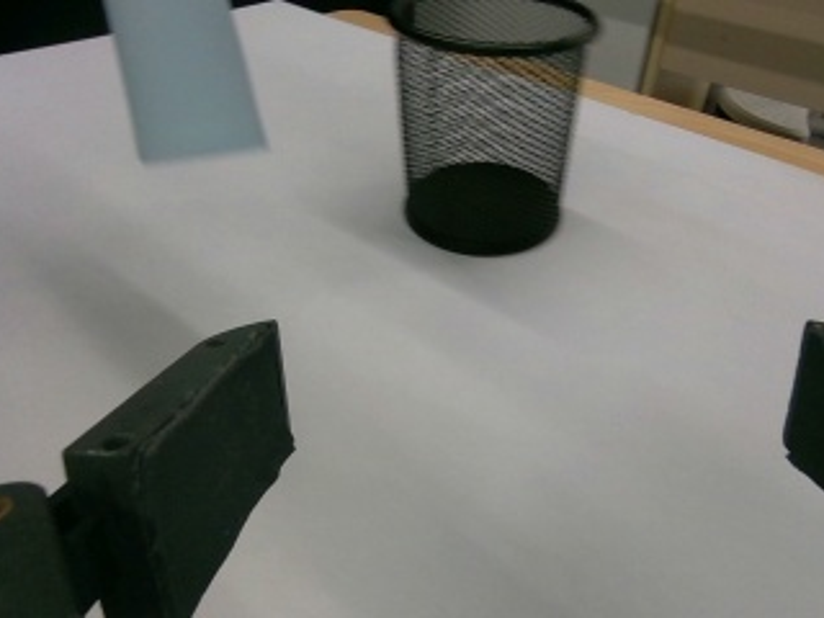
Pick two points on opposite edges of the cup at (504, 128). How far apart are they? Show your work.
Physical size ≈ 7.5 cm
Edges: (402, 128), (572, 128)
Apparent size = 572 - 402 = 170 px
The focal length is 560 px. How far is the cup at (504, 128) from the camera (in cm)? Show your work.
Depth = focal length · physical size / apparent size = 560 · 7.5 / 170 = 24.7 cm
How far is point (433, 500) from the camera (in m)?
0.174
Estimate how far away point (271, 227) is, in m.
0.278
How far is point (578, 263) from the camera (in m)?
0.271
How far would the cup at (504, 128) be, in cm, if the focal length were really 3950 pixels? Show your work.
Depth = focal length · physical size / apparent size = 3950 · 7.5 / 170 = 174.3 cm
